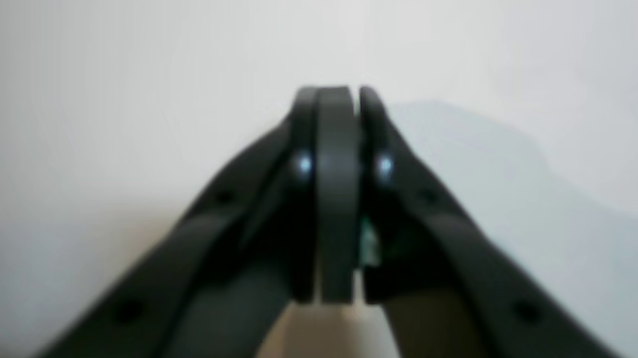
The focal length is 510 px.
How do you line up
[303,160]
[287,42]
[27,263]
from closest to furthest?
[303,160]
[287,42]
[27,263]

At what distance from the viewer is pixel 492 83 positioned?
110mm

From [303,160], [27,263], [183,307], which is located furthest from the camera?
[27,263]

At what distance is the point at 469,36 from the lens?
11.1 centimetres

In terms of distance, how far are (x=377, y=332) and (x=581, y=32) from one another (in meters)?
0.087

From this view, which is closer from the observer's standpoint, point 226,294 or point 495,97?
point 226,294

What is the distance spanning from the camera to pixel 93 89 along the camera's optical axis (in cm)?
18.8

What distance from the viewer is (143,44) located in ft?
0.558

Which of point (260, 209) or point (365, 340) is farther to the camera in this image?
point (365, 340)

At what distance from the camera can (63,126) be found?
0.201m

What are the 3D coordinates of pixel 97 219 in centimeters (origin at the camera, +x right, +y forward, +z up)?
(-8.3, 19.7, -1.5)

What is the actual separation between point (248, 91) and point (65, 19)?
9.4 cm

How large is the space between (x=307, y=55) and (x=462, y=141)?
4.8 cm

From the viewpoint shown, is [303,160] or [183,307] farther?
[303,160]

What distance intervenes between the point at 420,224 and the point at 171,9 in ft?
0.391

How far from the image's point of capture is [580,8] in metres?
0.099

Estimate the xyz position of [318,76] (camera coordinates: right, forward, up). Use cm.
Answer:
(0.0, 13.4, 2.7)

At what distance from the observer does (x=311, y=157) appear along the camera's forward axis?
9.9 cm

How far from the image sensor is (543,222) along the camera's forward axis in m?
0.108

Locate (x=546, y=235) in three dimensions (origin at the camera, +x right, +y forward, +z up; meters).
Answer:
(0.048, 0.108, -0.012)

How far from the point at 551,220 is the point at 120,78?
0.476ft

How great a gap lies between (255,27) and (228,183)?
68 millimetres

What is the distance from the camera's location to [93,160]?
19.3 centimetres
